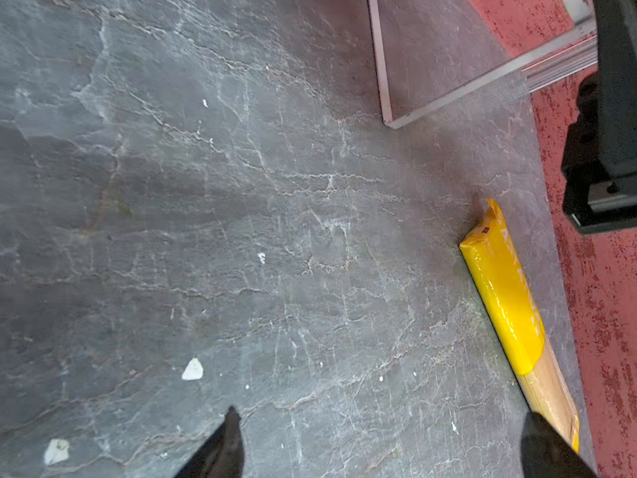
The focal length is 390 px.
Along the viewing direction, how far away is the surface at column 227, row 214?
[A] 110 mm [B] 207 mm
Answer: B
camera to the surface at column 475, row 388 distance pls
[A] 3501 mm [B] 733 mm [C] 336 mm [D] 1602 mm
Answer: C
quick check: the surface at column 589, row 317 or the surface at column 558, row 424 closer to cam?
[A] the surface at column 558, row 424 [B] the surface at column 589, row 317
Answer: A
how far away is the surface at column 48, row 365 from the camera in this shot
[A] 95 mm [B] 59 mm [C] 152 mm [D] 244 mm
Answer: C
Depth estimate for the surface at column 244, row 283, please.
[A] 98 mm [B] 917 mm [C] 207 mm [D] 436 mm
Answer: C
